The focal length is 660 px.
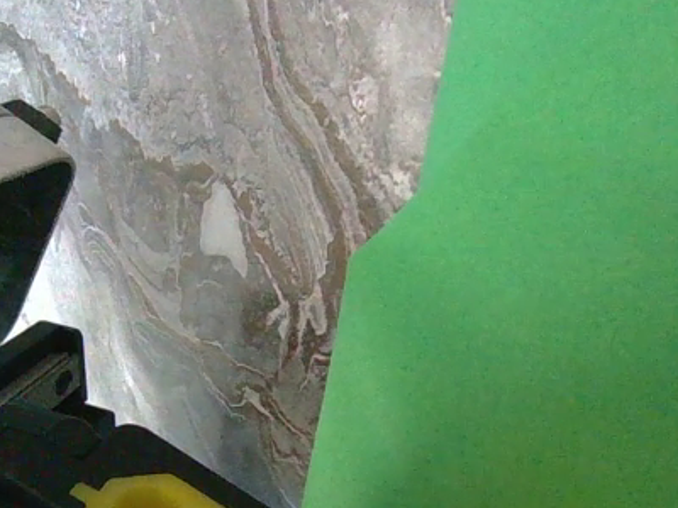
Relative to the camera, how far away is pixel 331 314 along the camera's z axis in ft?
0.37

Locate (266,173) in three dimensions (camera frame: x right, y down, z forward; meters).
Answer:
(-0.013, -0.015, 0.127)

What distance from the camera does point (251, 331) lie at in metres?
0.14

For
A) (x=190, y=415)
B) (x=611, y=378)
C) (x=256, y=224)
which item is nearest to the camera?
(x=611, y=378)

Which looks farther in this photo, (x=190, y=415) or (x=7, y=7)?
(x=7, y=7)

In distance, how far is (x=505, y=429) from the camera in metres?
0.07

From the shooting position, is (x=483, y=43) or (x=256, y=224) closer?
(x=483, y=43)

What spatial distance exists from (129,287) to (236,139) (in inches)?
3.05

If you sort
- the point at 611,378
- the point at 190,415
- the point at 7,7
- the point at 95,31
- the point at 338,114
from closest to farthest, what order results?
1. the point at 611,378
2. the point at 338,114
3. the point at 190,415
4. the point at 95,31
5. the point at 7,7

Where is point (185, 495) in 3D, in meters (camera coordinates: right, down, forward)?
(-0.029, 0.045, 0.121)

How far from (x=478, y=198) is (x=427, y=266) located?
10 millimetres

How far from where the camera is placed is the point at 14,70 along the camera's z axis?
27.1 cm

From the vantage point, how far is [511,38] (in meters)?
0.07

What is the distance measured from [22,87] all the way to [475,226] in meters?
0.25

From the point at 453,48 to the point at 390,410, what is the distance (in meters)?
0.05

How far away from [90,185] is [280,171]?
4.33 inches

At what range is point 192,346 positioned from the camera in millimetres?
162

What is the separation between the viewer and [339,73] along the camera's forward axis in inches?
4.19

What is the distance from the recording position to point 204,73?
0.14m

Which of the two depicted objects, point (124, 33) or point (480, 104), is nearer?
point (480, 104)

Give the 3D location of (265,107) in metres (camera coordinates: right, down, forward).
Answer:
(-0.013, -0.027, 0.125)

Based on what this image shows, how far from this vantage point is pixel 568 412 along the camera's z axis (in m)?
0.07
